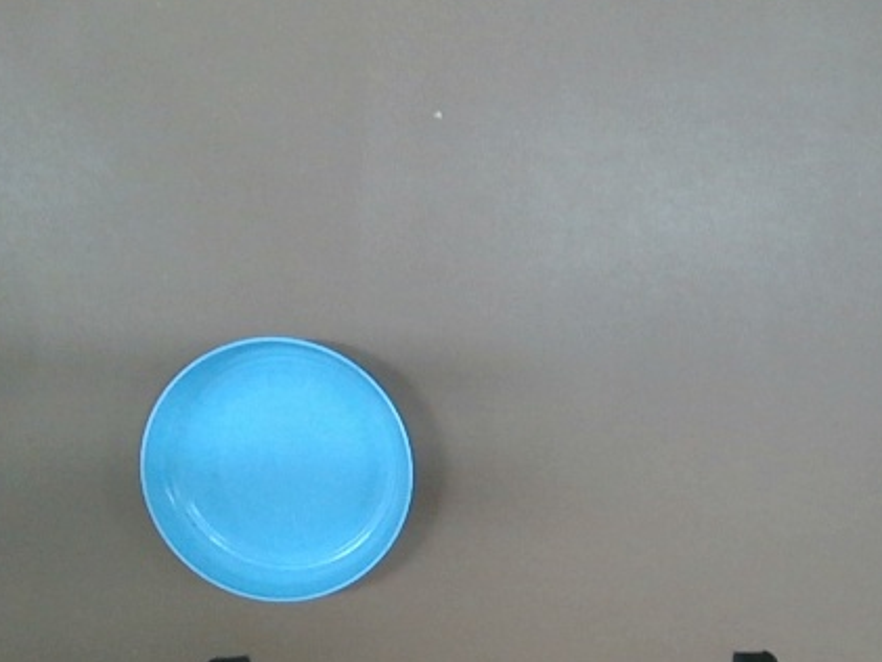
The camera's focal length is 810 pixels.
Prompt: What's the distance to the blue plate from the camera position?
1) 125.6 cm
2) 87.0 cm
3) 181.2 cm
4) 60.3 cm
Response: 4

Prompt: Not the length, the width: how wide is the blue plate?
1) 4.8 cm
2) 19.6 cm
3) 39.5 cm
4) 9.7 cm
Response: 2

